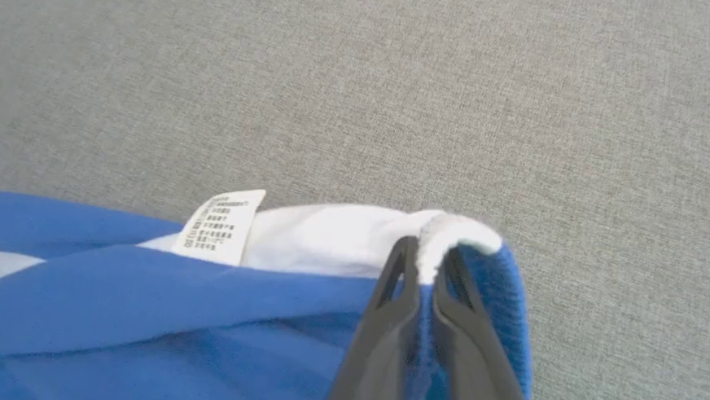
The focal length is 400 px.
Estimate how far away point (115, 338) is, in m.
0.127
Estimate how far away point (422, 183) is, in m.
0.170
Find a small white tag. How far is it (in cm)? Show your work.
Pixel: (221, 226)
Opposite edges: (204, 260), (228, 192)
Span in the image = sqrt((228 - 204)^2 + (260 - 192)^2) = 72 px
Real span: about 2.5 cm
Depth = focal length * real span / span in the image = 400 * 2.5 / 72 = 13.9 cm
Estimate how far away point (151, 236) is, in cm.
15.1
